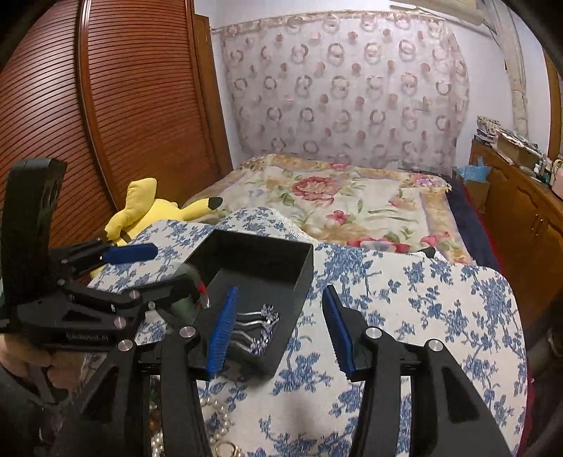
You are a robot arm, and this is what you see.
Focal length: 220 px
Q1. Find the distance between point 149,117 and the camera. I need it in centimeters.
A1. 76.7 centimeters or so.

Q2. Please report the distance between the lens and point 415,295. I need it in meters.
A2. Maybe 0.211 meters.

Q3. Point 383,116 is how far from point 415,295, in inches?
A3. roughly 73.8 inches

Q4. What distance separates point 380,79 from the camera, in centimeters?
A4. It's 132.2 centimeters away.

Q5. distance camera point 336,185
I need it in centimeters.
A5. Estimated at 108.4 centimeters.

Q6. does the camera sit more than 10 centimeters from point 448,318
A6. yes

